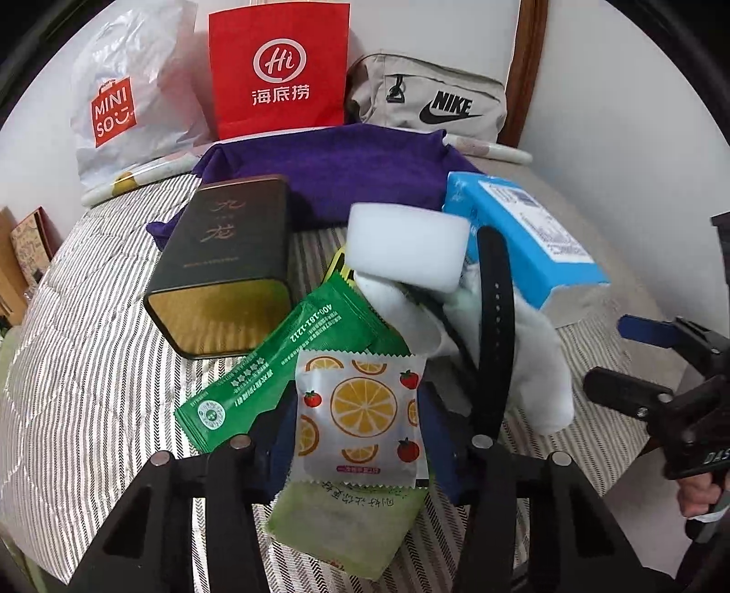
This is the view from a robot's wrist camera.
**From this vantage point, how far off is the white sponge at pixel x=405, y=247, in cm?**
10.7

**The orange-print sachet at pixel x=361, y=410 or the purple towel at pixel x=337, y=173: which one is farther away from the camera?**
purple towel

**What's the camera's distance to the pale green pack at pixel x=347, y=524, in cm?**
9.2

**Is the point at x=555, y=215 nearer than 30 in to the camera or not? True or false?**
True

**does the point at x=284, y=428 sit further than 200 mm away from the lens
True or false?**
False

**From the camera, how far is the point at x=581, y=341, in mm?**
193

